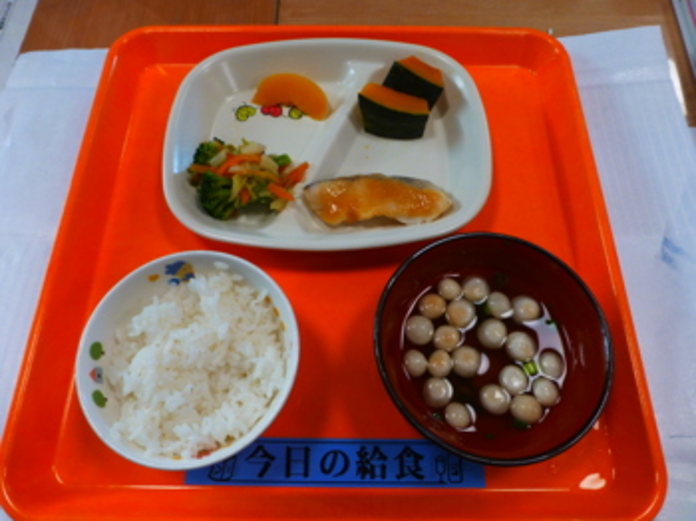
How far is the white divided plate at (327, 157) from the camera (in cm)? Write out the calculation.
Endpoints: (162, 147), (490, 147)
Real span ~ 23.0 cm
Apparent span = 490 - 162 = 328 px
Focal length ~ 480 px
Depth = focal length * real span / apparent span = 480 * 23.0 / 328 = 33.7 cm
